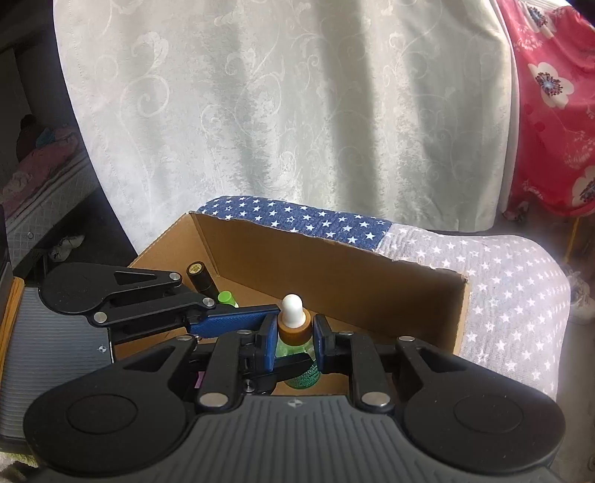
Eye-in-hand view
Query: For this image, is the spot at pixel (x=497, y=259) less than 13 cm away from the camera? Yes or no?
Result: No
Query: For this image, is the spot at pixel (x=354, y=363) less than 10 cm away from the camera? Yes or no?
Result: Yes
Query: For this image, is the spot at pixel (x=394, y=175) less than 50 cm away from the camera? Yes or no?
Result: No
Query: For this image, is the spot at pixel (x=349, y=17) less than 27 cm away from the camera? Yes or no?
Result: No
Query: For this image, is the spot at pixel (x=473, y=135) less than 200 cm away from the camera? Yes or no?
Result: Yes
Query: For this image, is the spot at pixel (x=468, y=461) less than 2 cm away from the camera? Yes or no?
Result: No
